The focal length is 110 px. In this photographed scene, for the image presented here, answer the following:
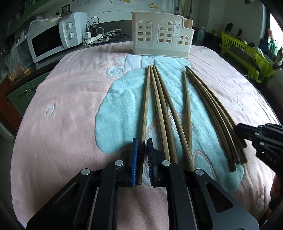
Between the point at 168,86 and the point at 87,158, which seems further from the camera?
the point at 168,86

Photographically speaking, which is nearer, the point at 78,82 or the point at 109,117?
the point at 109,117

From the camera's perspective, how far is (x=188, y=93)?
187 millimetres

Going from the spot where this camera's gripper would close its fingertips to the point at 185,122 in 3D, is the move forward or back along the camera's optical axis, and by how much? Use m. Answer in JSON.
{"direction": "forward", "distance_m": 0.021}

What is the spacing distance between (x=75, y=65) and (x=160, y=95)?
0.280m

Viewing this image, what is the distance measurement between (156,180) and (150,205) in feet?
0.178

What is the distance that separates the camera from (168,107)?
16.8 cm

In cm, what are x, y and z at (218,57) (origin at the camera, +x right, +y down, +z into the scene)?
(39.6, -29.8, 40.7)

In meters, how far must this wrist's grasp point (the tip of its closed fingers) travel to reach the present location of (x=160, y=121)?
0.039

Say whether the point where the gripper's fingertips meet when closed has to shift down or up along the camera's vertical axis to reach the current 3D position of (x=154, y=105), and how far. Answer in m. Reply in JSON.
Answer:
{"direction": "up", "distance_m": 0.048}

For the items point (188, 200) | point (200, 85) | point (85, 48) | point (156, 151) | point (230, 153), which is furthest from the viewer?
point (85, 48)

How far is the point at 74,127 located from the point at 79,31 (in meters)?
0.705

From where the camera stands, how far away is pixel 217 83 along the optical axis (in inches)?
8.86

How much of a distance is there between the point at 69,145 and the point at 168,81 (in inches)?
8.12

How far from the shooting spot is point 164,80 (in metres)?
0.213

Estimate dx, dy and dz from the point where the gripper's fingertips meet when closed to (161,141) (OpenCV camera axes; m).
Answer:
(0.023, 0.000, 0.001)

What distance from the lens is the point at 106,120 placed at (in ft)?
0.484

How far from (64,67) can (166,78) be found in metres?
0.319

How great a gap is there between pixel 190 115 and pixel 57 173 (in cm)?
20.4

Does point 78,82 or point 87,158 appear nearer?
point 87,158

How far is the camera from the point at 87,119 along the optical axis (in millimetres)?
147

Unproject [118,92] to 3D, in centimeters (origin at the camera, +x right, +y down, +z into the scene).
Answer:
(-4.2, -3.8, 18.4)

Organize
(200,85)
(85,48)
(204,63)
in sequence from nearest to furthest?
(200,85)
(204,63)
(85,48)

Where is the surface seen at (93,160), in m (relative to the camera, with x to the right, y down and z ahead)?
(-0.058, 0.054, 0.110)

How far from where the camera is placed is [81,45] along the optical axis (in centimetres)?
51.0

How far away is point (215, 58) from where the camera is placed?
38.0 cm

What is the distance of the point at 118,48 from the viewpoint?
34.7 cm
